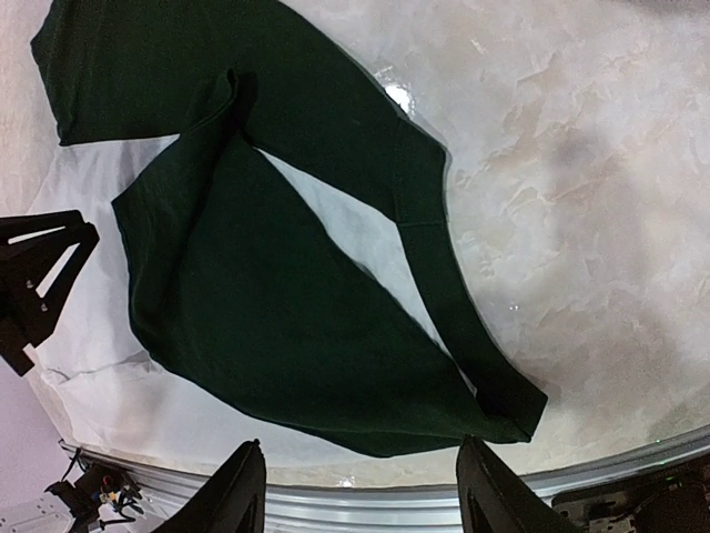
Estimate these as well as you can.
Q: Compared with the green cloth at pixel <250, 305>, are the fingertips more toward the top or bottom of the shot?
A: Bottom.
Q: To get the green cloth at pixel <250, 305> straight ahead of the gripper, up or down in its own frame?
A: down
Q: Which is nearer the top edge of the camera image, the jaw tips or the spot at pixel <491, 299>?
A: The spot at pixel <491, 299>.
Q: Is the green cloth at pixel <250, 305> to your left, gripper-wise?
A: Yep.
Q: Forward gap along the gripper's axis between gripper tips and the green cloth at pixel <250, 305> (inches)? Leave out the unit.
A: 6.0
